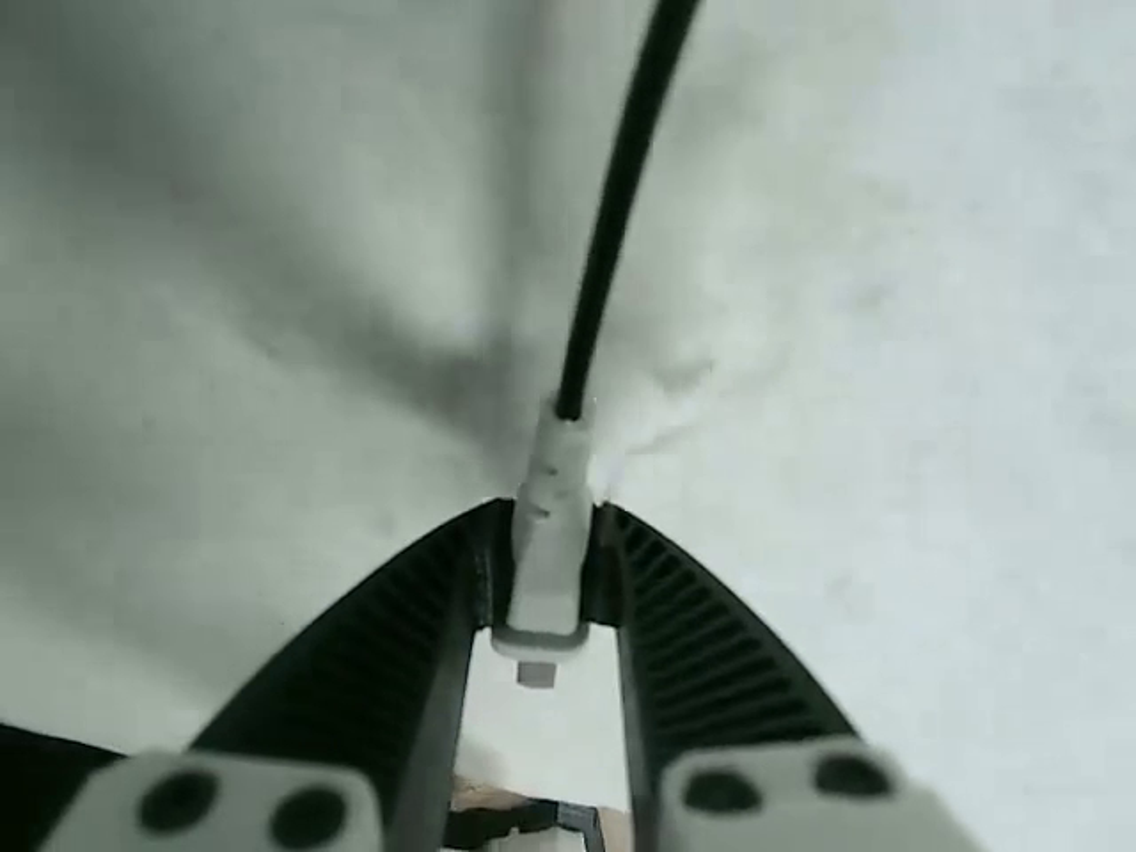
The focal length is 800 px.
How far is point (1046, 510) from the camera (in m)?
0.121
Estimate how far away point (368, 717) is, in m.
0.087
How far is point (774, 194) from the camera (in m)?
0.091
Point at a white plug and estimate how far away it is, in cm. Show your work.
Location: (542, 634)
Endpoints: (511, 537), (586, 551)
Span in the image = √((586 − 511)² + (551 − 537)²) = 76 px
Actual span ≈ 1.1 cm
Distance from the camera = focal length × actual span / span in the image = 800 × 1.1 / 76 = 11.6 cm
